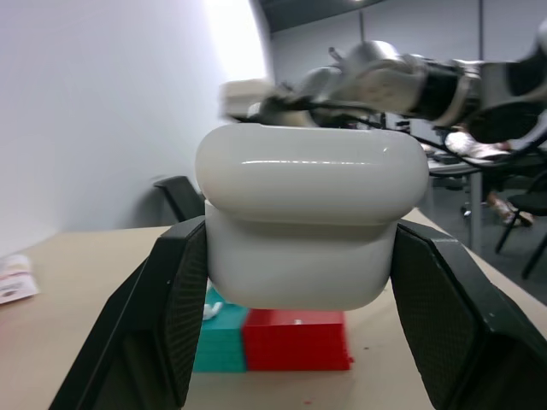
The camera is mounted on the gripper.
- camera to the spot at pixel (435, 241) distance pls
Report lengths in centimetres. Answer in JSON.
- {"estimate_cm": 7.6}
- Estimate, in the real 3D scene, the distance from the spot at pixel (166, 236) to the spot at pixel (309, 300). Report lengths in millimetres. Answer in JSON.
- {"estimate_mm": 40}
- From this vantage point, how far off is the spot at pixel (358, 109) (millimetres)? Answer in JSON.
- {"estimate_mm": 335}
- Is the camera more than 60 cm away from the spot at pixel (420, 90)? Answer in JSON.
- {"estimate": false}
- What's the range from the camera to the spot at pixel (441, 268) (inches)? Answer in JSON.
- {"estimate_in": 2.7}
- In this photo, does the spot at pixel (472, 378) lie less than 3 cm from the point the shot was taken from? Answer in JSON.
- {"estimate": false}
